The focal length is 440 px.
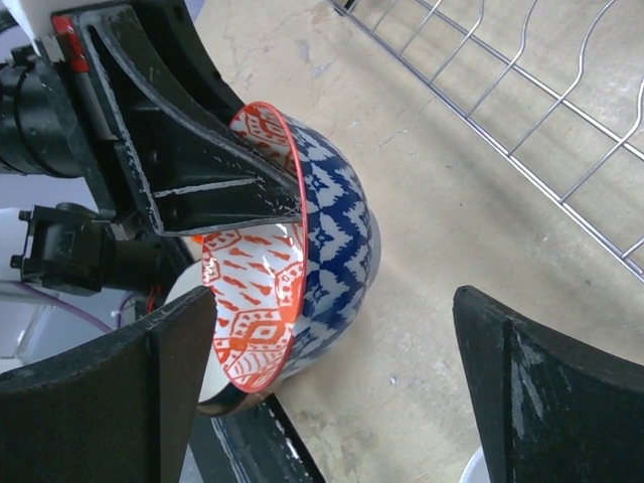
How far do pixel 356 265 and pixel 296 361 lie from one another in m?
0.04

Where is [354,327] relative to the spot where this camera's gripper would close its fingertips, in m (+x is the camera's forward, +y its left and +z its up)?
(0.181, -0.021, -0.048)

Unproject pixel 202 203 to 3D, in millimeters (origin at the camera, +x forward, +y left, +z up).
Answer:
(215, 58, 18)

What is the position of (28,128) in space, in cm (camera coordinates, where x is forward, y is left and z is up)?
(20.1, 13.2, 5.1)

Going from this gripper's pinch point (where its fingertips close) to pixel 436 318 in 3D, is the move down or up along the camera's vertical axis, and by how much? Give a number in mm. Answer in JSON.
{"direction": "down", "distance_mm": 33}

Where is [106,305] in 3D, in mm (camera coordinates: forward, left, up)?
(635, 309, -92)

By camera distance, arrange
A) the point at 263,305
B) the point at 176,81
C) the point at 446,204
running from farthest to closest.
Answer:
1. the point at 446,204
2. the point at 263,305
3. the point at 176,81

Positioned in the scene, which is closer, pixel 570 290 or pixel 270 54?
pixel 570 290

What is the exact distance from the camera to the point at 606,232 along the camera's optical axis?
227 millimetres

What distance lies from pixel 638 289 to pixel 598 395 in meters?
0.19

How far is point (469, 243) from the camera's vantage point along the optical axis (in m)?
0.28

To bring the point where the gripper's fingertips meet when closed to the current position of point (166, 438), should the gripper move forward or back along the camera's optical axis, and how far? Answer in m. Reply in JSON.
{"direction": "back", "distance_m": 0.042}

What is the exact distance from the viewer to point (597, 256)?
8.97 inches

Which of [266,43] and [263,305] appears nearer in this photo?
[263,305]

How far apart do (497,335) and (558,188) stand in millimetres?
179

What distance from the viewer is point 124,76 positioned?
7.05 inches

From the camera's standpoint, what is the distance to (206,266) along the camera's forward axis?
223 millimetres

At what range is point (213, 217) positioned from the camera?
0.712 feet

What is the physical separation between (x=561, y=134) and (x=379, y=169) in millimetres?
134

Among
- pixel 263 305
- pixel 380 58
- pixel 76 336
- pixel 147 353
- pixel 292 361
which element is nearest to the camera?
pixel 147 353

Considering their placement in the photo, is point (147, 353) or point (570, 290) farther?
point (570, 290)

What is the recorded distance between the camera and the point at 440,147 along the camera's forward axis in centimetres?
31.1

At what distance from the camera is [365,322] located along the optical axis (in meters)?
0.33

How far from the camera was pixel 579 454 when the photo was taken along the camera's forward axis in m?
0.07

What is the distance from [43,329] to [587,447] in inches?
37.72

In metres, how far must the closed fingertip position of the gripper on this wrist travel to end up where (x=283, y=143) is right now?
0.08

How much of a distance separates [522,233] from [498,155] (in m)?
0.06
